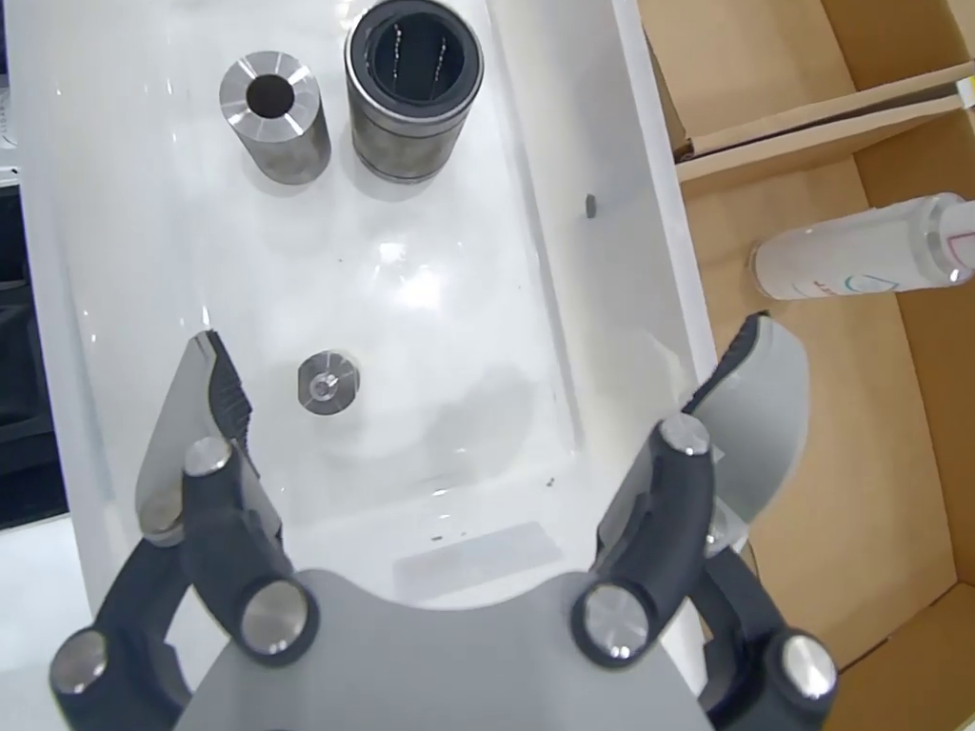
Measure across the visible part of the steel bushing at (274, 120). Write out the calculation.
True size ≈ 3.6 cm
Endpoints: (241, 141), (320, 92)
Apparent size = √((320 − 241)² + (141 − 92)²) = 93 px
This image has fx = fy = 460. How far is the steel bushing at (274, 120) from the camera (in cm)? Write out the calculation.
Distance from the camera = focal length × true size / apparent size = 460 × 3.6 / 93 = 17.8 cm
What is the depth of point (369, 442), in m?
0.226
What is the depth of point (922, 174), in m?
0.249
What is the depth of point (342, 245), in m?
0.229
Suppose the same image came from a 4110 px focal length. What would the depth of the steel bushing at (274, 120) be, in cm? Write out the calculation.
Distance from the camera = focal length × true size / apparent size = 4110 × 3.6 / 93 = 159.1 cm
